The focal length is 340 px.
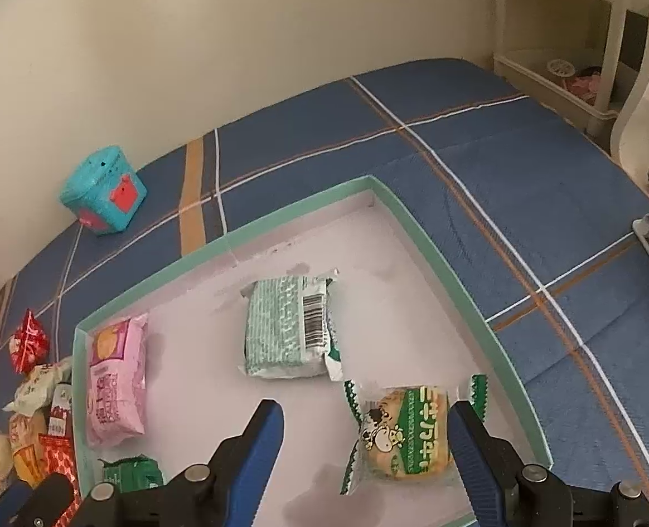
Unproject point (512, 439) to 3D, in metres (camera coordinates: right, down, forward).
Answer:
(0.101, 0.093, 0.148)

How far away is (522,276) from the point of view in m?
0.21

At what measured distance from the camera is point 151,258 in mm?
307

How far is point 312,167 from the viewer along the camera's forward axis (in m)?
0.32

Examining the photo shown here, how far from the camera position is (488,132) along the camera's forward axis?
30.8 centimetres

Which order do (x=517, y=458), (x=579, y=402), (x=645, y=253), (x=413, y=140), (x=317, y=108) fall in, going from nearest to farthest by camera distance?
(x=517, y=458) < (x=579, y=402) < (x=645, y=253) < (x=413, y=140) < (x=317, y=108)

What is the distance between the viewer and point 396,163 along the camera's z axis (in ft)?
0.98

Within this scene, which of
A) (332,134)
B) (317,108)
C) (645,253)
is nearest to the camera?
(645,253)

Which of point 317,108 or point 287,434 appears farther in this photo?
point 317,108

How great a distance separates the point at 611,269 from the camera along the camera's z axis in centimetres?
19.2

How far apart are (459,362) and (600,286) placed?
0.13 m

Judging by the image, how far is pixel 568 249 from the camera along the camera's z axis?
210 mm

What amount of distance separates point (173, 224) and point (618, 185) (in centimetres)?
44.1

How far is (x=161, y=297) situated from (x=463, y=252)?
240 mm

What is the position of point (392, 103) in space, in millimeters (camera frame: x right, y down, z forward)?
(75, -194, 373)

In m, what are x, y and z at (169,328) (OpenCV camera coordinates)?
(-0.125, 0.048, 0.253)

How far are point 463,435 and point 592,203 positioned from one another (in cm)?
26.4

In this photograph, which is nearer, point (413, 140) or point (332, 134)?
point (413, 140)

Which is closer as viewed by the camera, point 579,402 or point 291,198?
point 579,402

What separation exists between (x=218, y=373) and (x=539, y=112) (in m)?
0.42

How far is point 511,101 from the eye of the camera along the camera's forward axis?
1.122 feet

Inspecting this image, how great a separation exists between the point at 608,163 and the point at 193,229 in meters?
0.42

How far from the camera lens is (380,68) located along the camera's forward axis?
1.467 feet
